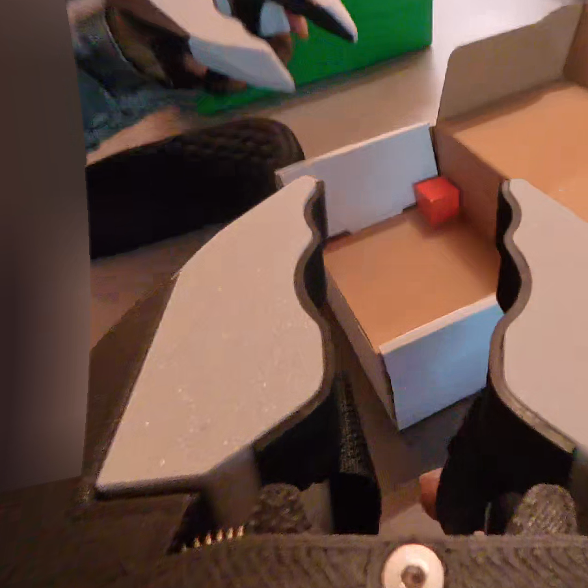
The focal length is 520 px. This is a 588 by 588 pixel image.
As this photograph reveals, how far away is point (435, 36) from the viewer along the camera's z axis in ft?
1.831

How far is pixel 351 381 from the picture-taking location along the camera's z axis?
0.851ft

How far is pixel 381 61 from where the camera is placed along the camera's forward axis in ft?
1.758

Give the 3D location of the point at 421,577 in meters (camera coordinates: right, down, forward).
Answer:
(0.014, 0.028, 0.055)

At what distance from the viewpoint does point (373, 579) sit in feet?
0.177

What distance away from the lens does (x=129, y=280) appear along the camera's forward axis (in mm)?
365

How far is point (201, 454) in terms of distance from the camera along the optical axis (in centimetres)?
7.2

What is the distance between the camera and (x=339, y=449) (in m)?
0.085

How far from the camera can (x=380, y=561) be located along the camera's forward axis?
55mm

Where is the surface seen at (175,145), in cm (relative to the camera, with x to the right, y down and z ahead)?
(-9.0, -12.4, 44.3)

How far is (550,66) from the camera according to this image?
0.304 m

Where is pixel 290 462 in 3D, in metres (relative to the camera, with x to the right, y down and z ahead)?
(0.001, 0.021, 0.075)
